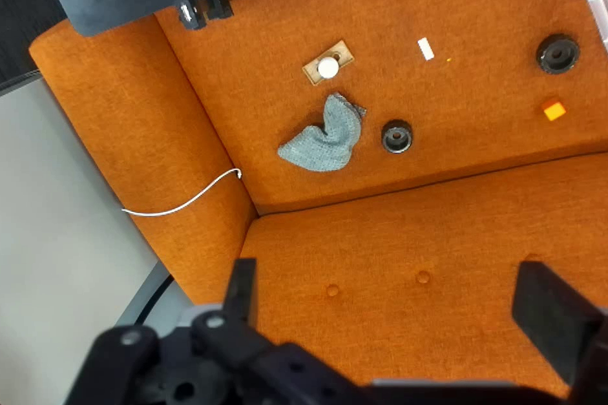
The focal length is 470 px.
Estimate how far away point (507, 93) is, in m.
0.873
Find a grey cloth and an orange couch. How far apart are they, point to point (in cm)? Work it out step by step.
Grey cloth: pixel (318, 150), depth ≈ 93.0 cm
Orange couch: pixel (387, 241), depth ≈ 92.8 cm
Difference in the image plane ≈ 22.3 cm
Depth difference = 93.0 - 92.8 = 0.2 cm
Total distance = √(difference in the image plane² + depth difference²) = √(22.3² + 0.2²) = 22.3 cm
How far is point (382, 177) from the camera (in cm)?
102.4
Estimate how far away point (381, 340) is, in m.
0.836
